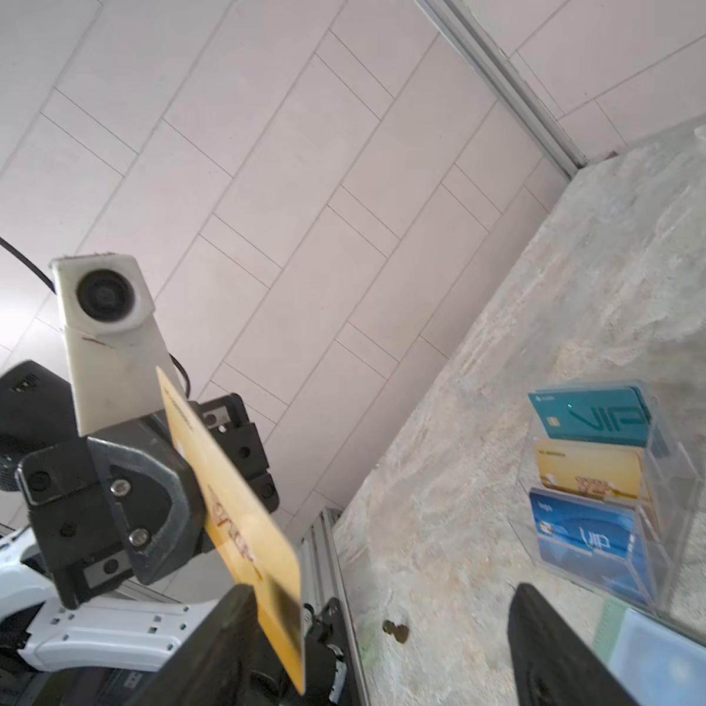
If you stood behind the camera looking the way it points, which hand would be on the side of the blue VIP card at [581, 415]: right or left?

right

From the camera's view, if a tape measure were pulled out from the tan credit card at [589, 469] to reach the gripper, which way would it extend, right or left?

left

